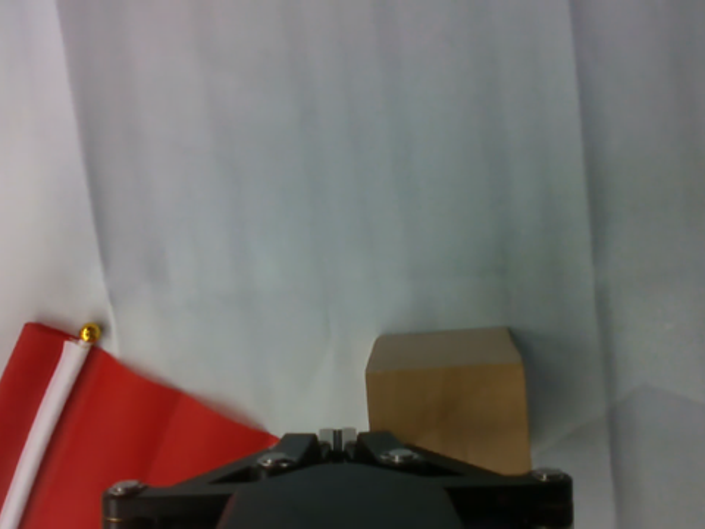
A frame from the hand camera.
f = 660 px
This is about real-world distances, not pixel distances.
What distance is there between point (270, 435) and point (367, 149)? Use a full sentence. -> Taking depth into account, point (270, 435) and point (367, 149) are 14 cm apart.
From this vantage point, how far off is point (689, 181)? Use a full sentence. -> Point (689, 181) lies at roughly 28 cm from the camera.
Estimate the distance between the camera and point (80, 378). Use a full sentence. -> Seen from the camera, point (80, 378) lies at a depth of 31 cm.
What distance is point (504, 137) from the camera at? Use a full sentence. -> The estimated depth of point (504, 137) from the camera is 29 cm.
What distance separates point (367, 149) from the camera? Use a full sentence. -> The distance from the camera to point (367, 149) is 29 cm.
